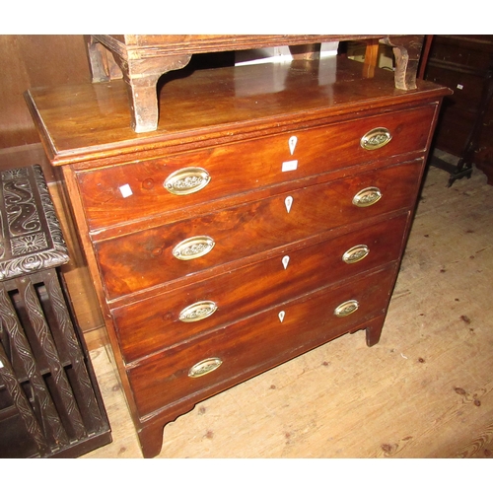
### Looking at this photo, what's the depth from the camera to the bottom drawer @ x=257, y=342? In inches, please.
67.6 inches.

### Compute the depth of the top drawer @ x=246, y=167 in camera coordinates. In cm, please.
135.5 centimeters.

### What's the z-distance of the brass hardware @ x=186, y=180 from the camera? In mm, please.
1291 millimeters.

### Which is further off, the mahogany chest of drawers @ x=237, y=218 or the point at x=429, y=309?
The point at x=429, y=309.

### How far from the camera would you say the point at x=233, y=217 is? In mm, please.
1407 millimeters.

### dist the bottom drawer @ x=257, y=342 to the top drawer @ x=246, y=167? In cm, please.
58.3 centimeters.

